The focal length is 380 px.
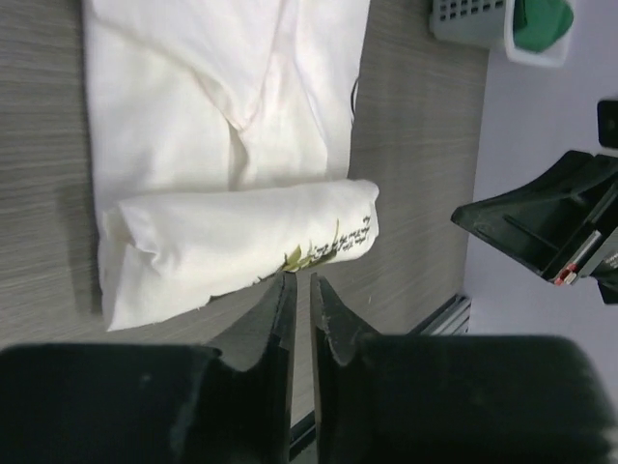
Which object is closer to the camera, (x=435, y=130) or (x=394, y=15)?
(x=394, y=15)

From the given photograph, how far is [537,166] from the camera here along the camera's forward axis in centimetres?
67.1

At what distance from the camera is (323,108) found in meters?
0.32

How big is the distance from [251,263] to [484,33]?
1.222ft

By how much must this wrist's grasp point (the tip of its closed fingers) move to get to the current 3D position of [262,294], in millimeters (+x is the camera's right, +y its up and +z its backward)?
(-38, -34, -181)

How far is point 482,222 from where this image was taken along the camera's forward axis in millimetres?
288

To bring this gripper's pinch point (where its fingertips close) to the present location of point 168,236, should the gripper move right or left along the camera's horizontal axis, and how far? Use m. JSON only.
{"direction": "left", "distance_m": 0.073}

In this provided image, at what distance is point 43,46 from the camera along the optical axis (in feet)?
0.60

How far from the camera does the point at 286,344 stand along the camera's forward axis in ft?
0.28

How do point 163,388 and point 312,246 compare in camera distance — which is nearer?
point 163,388

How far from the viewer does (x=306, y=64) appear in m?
0.30

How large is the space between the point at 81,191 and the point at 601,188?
0.35 m

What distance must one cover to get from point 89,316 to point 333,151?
23.2 centimetres

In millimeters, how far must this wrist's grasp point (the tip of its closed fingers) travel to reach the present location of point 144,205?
105

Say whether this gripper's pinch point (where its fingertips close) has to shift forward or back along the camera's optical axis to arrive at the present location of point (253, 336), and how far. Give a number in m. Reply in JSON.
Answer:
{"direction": "back", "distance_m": 0.066}

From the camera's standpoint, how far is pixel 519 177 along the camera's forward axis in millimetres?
691

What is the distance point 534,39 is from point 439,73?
0.15 meters

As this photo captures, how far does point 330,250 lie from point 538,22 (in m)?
0.47

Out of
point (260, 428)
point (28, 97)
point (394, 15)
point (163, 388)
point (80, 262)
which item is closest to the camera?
point (163, 388)

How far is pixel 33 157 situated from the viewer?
18.8 cm

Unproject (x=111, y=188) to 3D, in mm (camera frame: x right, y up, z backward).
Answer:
(-110, 25, -209)

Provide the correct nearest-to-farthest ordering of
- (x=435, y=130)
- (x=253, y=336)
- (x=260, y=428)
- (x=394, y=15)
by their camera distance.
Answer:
(x=260, y=428) → (x=253, y=336) → (x=394, y=15) → (x=435, y=130)

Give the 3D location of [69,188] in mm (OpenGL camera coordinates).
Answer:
(-130, 25, -203)

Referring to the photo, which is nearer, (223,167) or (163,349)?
(163,349)

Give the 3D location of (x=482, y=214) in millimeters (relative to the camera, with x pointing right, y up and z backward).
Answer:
(130, 15, -286)

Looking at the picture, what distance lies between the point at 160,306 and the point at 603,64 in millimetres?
727

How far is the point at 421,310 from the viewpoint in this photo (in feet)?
2.00
